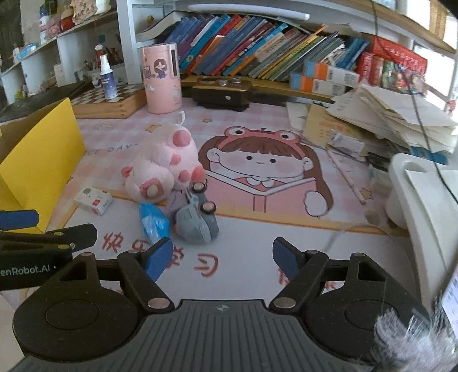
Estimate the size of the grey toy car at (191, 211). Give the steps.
Real size ≈ 6.1 cm
Opposite edges: (182, 190), (206, 243)
Apparent size = √((206 − 182)² + (243 − 190)²) = 58 px
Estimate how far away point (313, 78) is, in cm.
44.1
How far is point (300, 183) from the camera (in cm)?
28.1
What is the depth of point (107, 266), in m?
0.077
